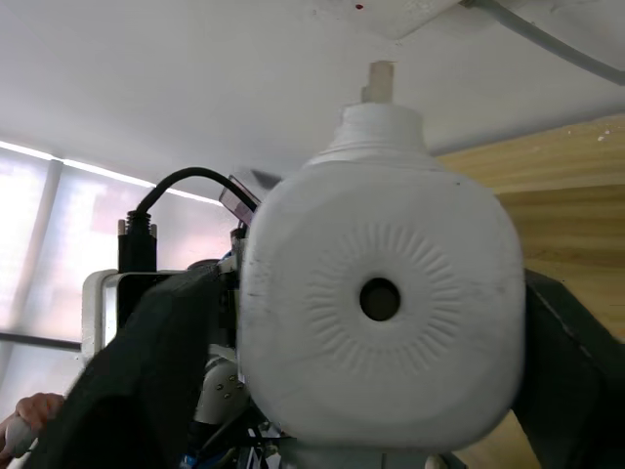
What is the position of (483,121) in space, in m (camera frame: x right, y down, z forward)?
(0.187, -0.121, 0.417)

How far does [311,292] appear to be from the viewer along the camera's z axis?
77 mm

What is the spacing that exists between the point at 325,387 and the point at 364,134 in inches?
2.22

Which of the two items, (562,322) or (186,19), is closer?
(562,322)

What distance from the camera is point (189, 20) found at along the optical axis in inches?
14.57

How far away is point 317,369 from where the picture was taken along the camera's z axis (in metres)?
0.076

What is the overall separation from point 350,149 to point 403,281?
0.106ft

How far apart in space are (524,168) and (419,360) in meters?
0.346

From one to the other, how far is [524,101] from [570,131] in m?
0.052

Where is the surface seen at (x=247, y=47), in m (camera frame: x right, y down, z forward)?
(-0.068, -0.192, 0.398)

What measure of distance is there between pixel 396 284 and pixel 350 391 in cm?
2.3

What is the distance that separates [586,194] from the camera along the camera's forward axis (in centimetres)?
29.5

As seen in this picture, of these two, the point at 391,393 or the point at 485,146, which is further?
the point at 485,146

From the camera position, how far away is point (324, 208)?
77 mm

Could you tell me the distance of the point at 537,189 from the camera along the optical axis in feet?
1.115

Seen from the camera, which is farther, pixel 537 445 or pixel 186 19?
pixel 186 19

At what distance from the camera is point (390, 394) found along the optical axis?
0.075 m

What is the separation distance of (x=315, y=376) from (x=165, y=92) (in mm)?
595

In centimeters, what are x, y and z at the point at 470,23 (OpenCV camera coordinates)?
(10.6, -14.1, 25.7)

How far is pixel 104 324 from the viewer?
166 millimetres

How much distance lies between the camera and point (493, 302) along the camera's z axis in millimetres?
75
